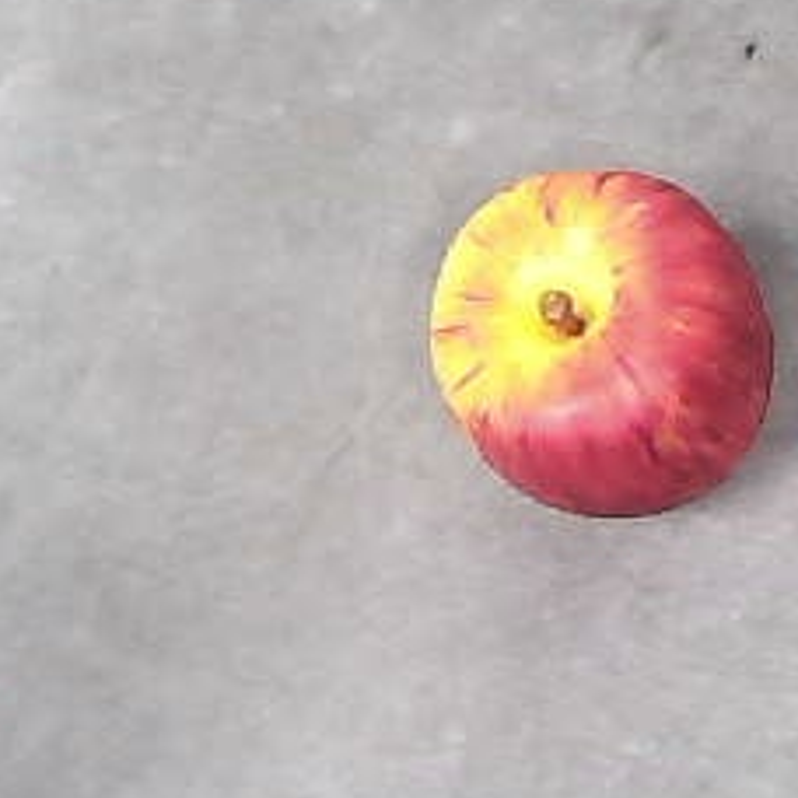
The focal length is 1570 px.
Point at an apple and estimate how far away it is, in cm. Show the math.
Location: (600, 344)
Edges: (432, 344), (775, 344)
Apparent size = 775 - 432 = 343 px
True size ≈ 7.0 cm
Depth = focal length · true size / apparent size = 1570 · 7.0 / 343 = 32.0 cm
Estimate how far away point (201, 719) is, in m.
0.377
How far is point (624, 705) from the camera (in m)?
0.346
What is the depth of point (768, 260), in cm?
37.2
